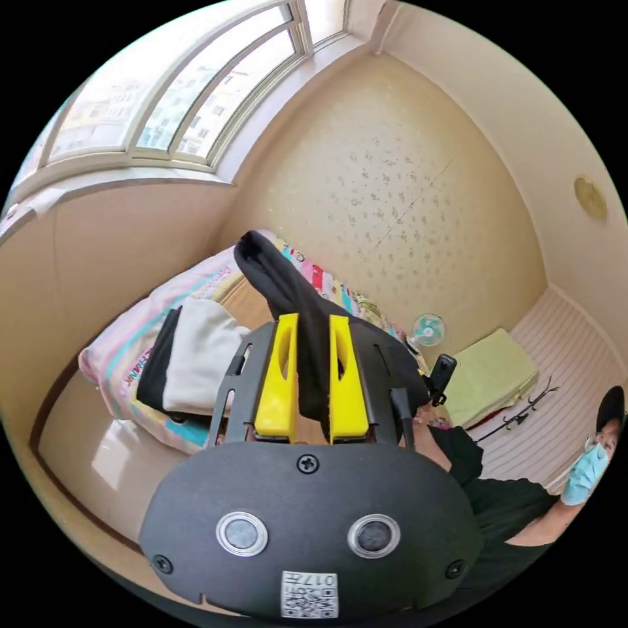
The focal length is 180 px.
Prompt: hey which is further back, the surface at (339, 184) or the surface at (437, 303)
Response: The surface at (437, 303)

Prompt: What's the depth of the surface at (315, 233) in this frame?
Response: 1.67 meters

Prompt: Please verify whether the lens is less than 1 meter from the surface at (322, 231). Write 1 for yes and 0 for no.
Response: 0

